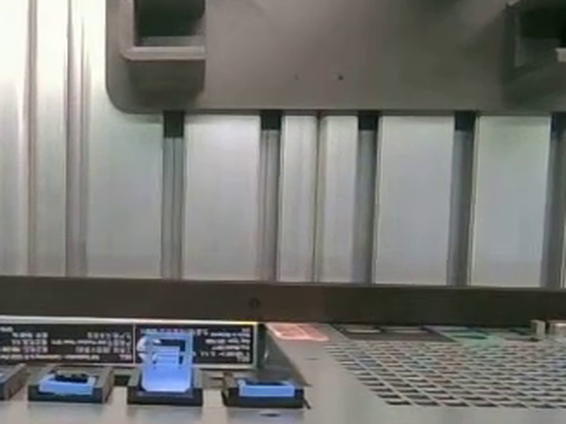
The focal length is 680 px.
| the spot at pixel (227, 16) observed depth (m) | 0.281 |
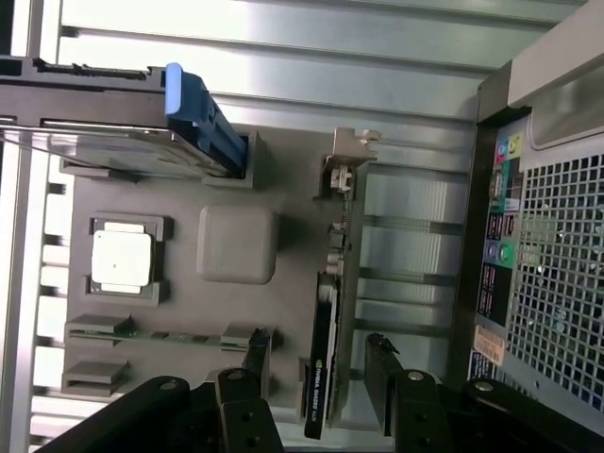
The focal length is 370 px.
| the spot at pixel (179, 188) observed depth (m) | 0.275 |
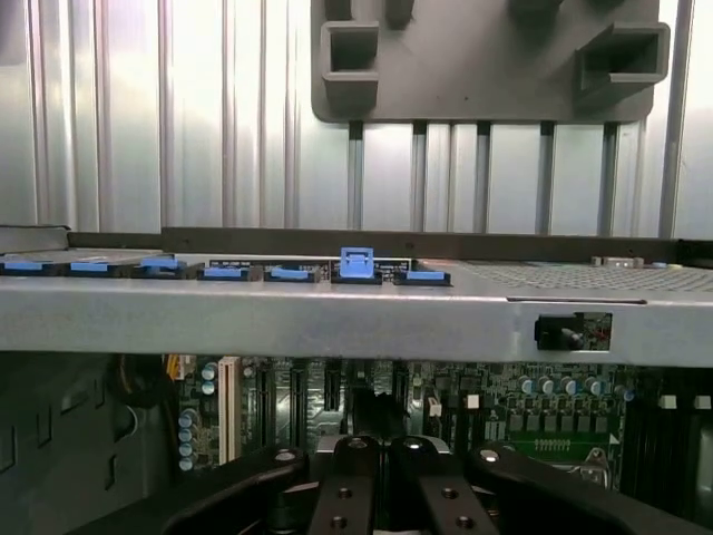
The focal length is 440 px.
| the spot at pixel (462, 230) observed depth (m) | 0.277 |
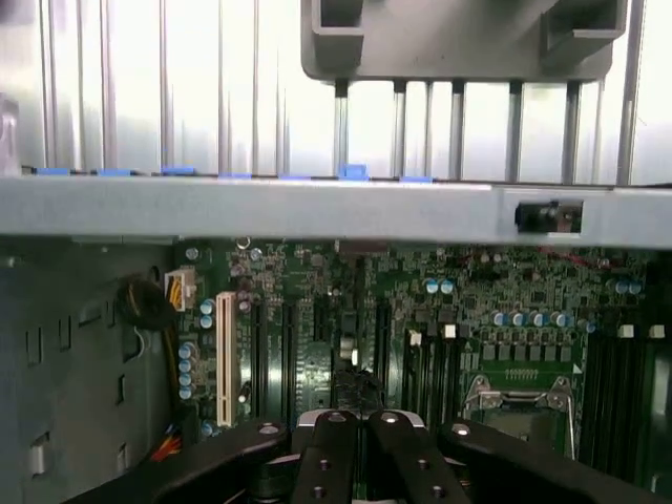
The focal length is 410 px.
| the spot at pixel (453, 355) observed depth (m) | 0.272 |
